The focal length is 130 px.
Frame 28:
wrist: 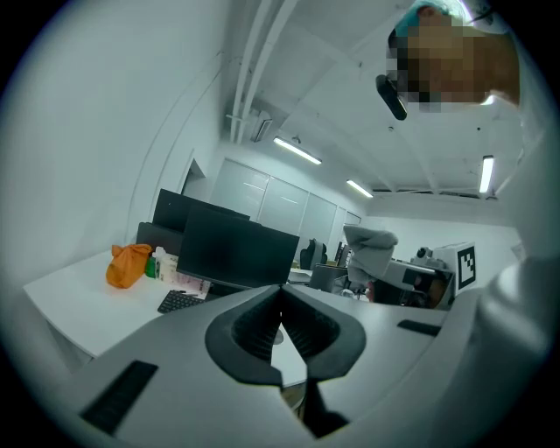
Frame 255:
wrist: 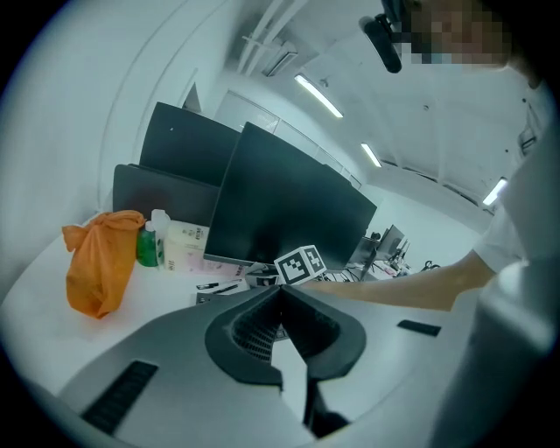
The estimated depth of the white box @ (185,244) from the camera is thirty centimetres.
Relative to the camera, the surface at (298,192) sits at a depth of thirty-two centimetres.
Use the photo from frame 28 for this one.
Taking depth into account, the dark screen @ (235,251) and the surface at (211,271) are fifteen centimetres apart.
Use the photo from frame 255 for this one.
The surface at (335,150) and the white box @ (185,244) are three hundred ninety-six centimetres apart.
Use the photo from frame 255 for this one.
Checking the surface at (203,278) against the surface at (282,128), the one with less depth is the surface at (203,278).
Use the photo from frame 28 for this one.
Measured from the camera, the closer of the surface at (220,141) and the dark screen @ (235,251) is the dark screen @ (235,251).
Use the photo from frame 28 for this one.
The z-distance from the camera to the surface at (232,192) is two hundred ninety centimetres.
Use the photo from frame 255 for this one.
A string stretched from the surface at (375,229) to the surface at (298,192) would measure four hundred eighty centimetres.
